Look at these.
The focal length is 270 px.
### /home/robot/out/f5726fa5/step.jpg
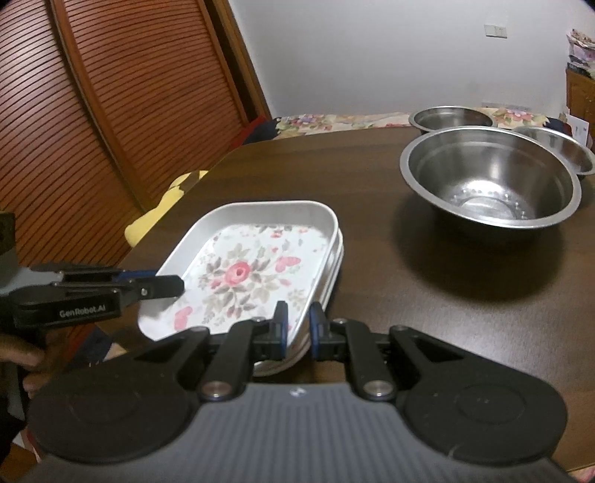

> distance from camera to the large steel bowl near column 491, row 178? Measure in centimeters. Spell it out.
twenty-three centimetres
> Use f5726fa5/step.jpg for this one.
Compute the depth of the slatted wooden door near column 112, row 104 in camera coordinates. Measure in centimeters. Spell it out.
sixty-six centimetres
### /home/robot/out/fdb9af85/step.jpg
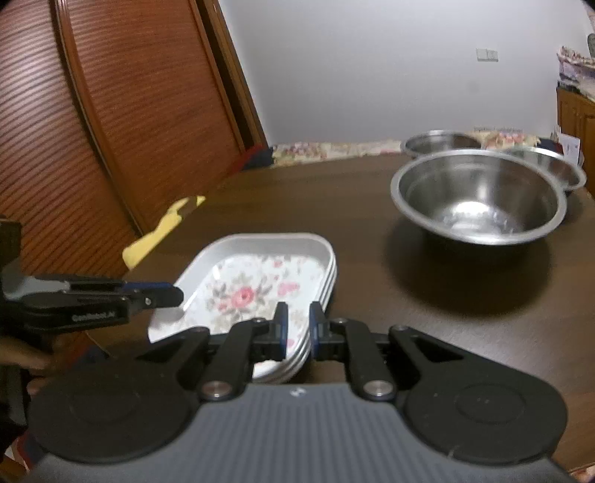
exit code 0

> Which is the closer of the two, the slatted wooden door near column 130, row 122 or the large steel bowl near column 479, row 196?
the large steel bowl
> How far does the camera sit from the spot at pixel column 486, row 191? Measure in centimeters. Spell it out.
twenty-five centimetres
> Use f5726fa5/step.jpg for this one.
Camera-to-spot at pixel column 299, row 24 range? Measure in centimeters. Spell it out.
one hundred sixty centimetres
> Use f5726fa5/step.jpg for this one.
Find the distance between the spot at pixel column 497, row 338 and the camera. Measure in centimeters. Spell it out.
fourteen centimetres
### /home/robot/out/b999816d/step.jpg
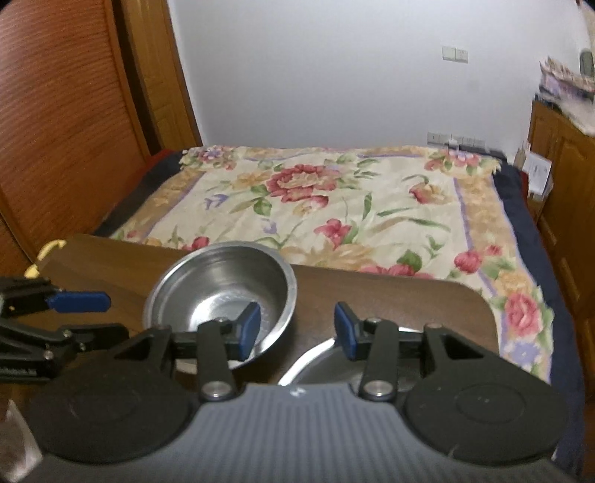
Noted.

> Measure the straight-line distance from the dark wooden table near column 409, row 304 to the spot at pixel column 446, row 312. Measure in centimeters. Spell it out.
three centimetres
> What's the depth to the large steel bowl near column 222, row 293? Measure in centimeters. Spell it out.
twenty-two centimetres
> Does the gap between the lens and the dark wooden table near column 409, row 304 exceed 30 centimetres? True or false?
false
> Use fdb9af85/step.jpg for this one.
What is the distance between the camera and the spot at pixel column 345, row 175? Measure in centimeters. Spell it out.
forty-three centimetres
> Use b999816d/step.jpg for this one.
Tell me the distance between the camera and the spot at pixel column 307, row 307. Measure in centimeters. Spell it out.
twenty-four centimetres
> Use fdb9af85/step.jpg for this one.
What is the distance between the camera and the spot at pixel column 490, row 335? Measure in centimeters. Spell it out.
fifteen centimetres
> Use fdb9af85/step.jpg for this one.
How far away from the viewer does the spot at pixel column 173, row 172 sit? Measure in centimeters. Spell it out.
ninety-seven centimetres
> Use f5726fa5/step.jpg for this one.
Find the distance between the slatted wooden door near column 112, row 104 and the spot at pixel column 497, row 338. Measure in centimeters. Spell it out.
one hundred five centimetres
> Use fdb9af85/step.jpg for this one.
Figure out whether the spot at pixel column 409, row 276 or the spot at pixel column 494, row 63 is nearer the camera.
the spot at pixel column 409, row 276
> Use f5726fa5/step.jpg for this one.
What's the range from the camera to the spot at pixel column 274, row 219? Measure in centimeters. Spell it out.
twenty-one centimetres
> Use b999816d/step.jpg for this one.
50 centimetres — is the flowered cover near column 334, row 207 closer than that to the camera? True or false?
false
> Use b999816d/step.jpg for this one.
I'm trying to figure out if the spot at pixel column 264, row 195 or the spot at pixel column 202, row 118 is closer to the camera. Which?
the spot at pixel column 264, row 195
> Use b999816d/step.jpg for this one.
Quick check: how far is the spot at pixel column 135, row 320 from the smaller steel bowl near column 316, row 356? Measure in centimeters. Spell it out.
twenty centimetres
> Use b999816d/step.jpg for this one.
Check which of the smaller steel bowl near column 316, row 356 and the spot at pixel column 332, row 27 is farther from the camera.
the spot at pixel column 332, row 27
